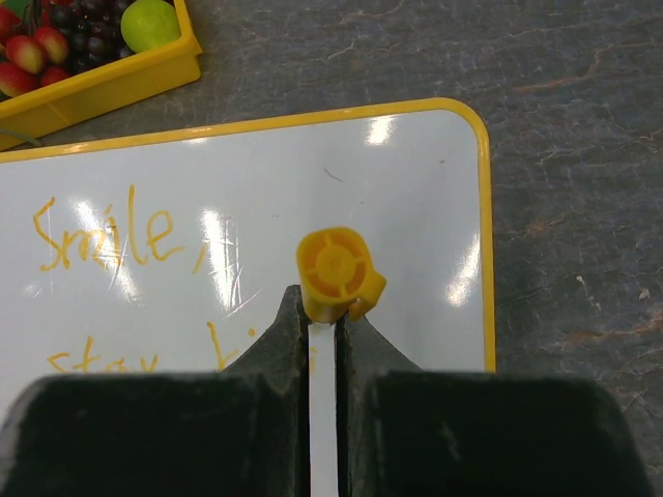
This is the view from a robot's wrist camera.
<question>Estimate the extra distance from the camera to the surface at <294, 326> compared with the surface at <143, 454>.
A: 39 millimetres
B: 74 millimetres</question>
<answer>B: 74 millimetres</answer>
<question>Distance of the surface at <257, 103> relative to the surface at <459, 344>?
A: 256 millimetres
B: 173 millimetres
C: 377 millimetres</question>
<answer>C: 377 millimetres</answer>
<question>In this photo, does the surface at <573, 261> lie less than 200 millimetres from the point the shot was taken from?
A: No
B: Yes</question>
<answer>A: No</answer>
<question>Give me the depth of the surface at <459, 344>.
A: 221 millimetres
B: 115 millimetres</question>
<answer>A: 221 millimetres</answer>
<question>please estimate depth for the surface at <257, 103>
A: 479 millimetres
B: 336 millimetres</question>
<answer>A: 479 millimetres</answer>
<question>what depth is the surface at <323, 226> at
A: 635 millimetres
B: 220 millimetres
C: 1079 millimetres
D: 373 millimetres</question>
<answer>B: 220 millimetres</answer>
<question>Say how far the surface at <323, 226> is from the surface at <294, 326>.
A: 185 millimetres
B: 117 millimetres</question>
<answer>B: 117 millimetres</answer>
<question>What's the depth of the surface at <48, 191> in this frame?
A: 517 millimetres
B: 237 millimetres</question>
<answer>B: 237 millimetres</answer>
